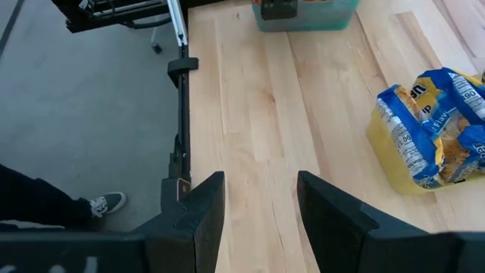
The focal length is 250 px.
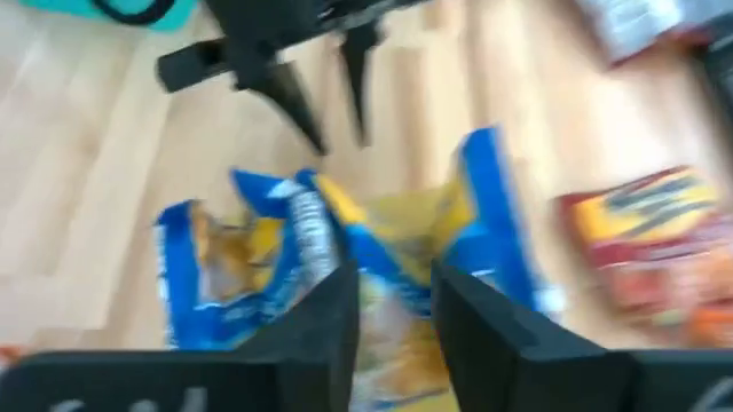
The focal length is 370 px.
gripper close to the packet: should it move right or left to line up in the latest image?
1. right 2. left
1
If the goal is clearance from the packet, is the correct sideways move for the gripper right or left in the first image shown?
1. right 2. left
2
